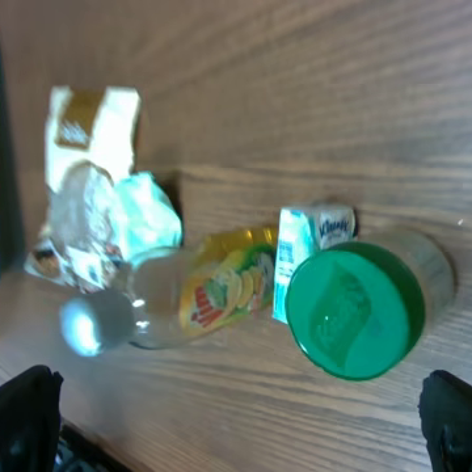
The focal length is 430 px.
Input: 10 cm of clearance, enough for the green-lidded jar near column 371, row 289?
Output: yes
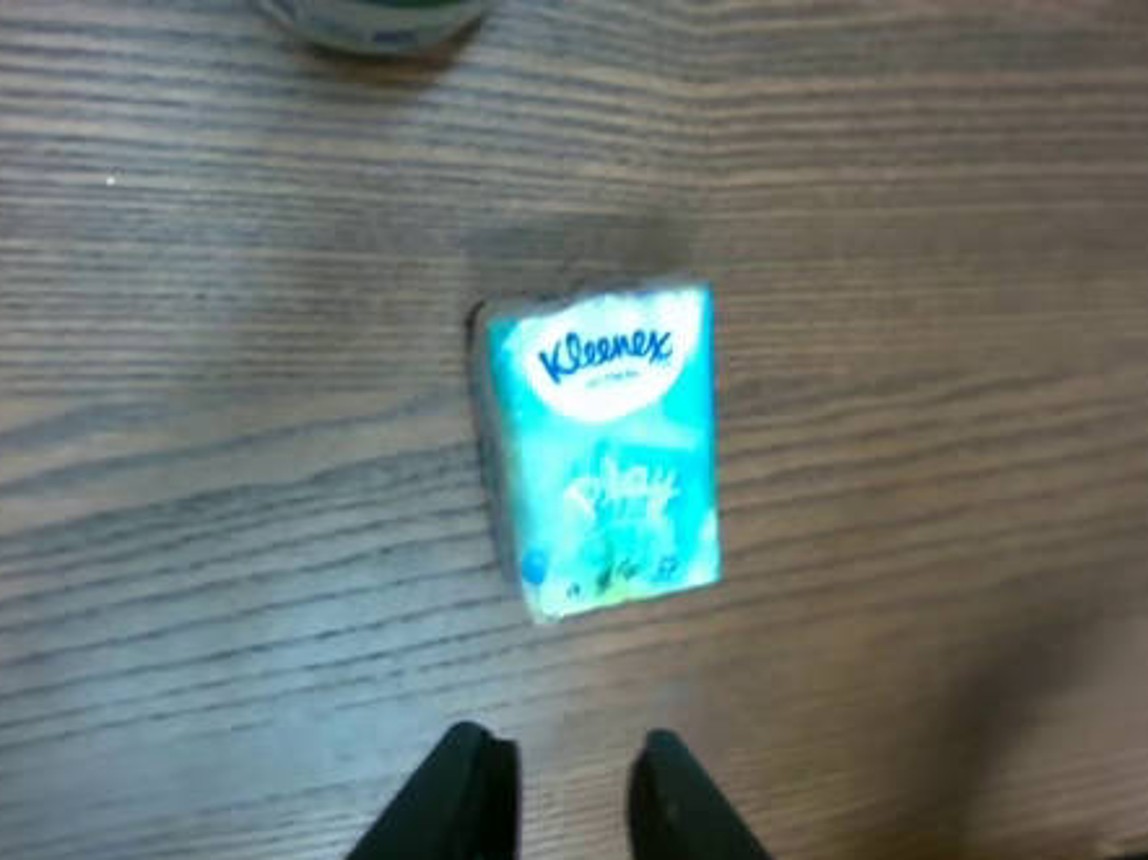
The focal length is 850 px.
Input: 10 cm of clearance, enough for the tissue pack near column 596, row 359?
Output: yes
